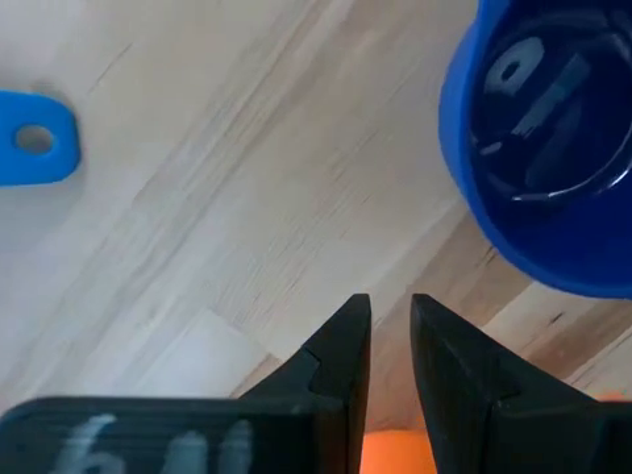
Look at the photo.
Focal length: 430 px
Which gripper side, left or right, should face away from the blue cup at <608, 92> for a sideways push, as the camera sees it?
Left.
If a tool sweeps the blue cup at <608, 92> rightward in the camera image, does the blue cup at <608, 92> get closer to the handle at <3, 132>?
No.
